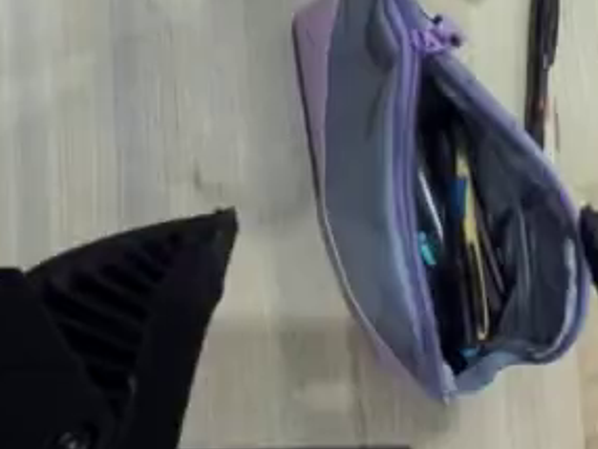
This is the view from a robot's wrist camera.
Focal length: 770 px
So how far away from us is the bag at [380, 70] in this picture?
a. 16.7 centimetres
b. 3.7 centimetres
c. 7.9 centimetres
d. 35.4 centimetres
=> d.
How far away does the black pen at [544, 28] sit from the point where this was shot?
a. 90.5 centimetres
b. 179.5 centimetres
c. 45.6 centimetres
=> c.
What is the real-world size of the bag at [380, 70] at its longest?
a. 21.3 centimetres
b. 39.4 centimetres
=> a.
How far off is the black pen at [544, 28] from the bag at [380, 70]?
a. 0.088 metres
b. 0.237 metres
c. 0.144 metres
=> c.
